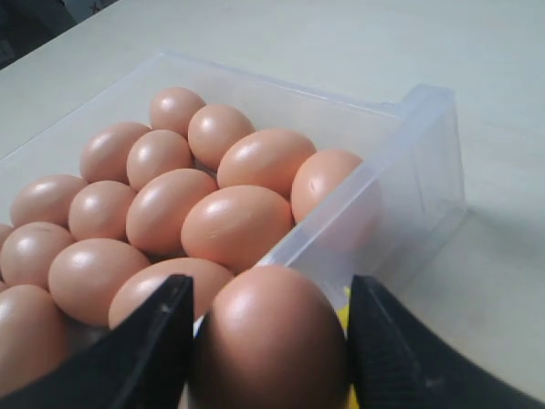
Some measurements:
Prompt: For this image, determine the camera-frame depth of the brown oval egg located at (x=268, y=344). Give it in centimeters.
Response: 9.8 centimeters.

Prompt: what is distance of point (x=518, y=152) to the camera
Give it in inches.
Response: 9.9 inches.

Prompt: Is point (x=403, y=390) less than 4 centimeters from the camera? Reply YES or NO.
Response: NO.

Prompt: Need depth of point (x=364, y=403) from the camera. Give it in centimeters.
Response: 10.7 centimeters.

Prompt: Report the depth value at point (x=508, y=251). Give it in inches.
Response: 8.4 inches.

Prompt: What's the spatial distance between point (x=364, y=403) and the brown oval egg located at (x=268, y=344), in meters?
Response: 0.029 meters.

